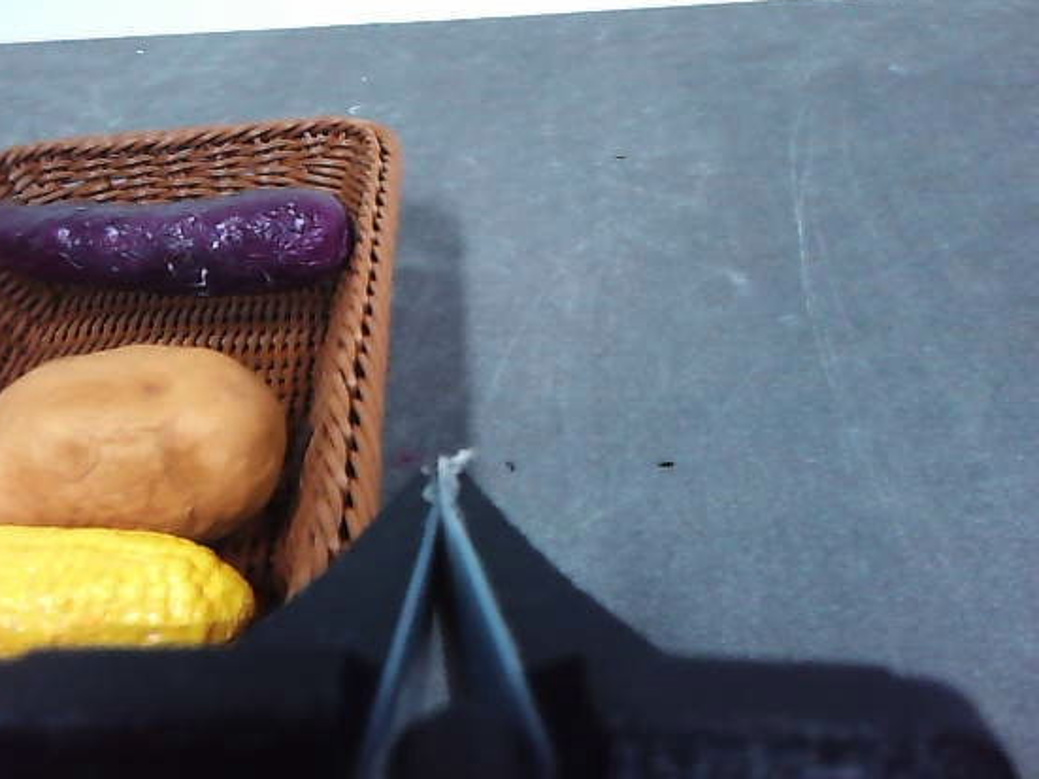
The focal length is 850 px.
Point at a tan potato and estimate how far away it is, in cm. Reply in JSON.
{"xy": [153, 438], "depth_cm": 22.3}
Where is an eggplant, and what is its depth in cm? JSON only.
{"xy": [257, 240], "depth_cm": 29.9}
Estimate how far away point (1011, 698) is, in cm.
21.5
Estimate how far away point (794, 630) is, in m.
0.23
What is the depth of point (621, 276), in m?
0.38
